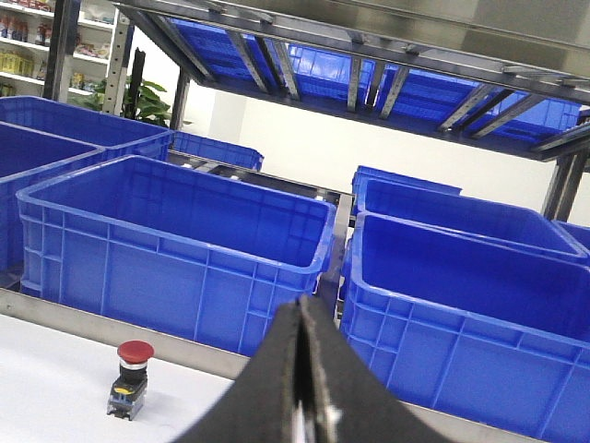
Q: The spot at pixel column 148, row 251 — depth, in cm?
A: 60 centimetres
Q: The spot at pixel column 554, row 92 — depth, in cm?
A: 154 centimetres
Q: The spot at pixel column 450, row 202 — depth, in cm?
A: 113 centimetres
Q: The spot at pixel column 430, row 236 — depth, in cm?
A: 85 centimetres
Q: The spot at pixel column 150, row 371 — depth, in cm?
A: 60 centimetres
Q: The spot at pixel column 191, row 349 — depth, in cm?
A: 63 centimetres
